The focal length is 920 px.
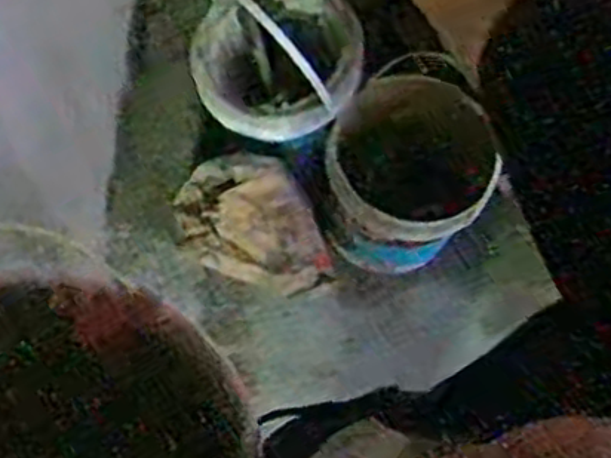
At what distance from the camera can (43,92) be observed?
1402mm

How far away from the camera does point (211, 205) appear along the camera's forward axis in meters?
1.382

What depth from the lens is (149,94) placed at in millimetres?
1463

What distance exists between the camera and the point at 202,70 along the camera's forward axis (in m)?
1.433

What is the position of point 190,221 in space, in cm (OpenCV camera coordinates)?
(-18.1, -1.2, 143.4)

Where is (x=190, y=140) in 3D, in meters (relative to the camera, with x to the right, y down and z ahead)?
(-0.185, -0.143, 1.468)

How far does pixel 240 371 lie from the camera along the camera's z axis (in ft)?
4.598

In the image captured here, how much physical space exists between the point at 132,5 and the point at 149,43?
6.4 cm

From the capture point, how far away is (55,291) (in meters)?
0.640

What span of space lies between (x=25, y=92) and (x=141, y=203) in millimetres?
250

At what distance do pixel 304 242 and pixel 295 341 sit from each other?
15.3 centimetres

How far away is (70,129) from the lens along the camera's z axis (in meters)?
1.428

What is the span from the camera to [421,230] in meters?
1.389

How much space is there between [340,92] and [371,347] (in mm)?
391

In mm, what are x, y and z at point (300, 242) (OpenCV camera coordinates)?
(-8, 21, 1412)

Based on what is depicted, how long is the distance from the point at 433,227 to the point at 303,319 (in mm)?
240

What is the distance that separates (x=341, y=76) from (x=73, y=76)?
0.420 metres

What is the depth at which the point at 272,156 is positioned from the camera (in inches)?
56.57
